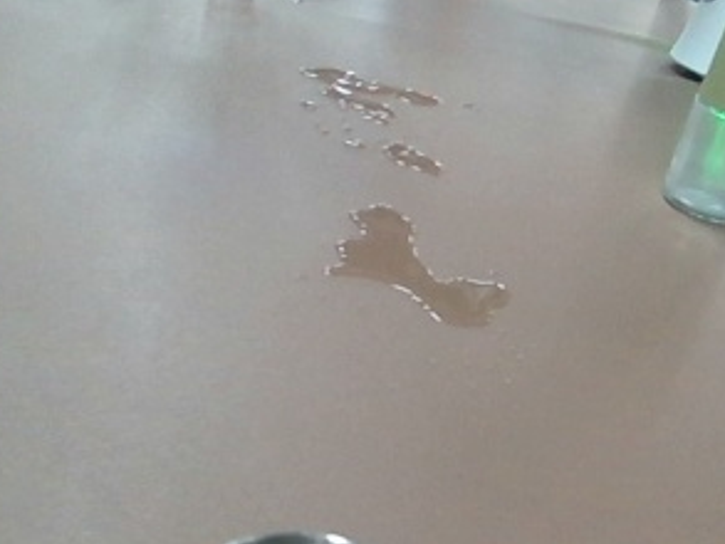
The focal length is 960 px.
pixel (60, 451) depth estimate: 38.0 cm.
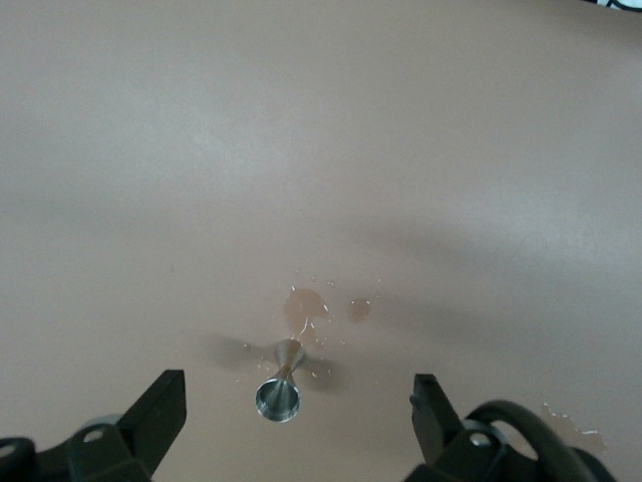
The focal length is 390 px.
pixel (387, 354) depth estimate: 51.5 cm.
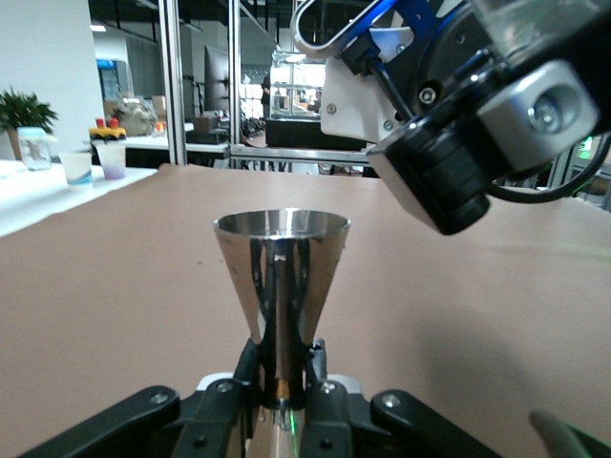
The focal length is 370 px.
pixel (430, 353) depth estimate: 35.2 cm.
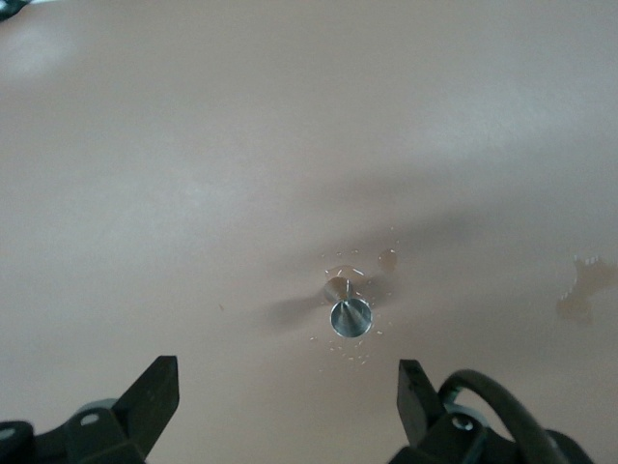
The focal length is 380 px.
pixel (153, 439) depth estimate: 12.8 cm.
